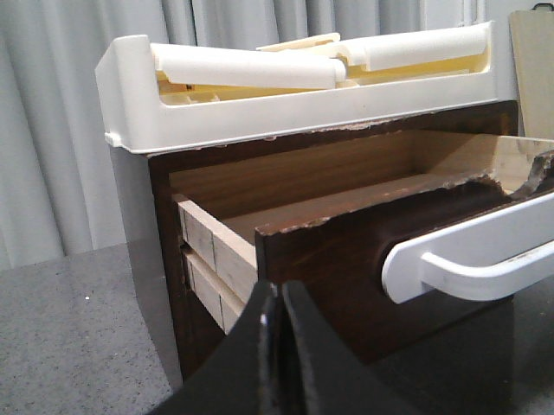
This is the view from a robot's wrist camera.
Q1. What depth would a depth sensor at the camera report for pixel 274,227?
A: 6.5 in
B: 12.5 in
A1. A: 6.5 in

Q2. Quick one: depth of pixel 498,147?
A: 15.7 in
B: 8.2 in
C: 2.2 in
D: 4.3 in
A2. A: 15.7 in

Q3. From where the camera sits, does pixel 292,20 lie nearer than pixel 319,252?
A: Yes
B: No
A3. B: No

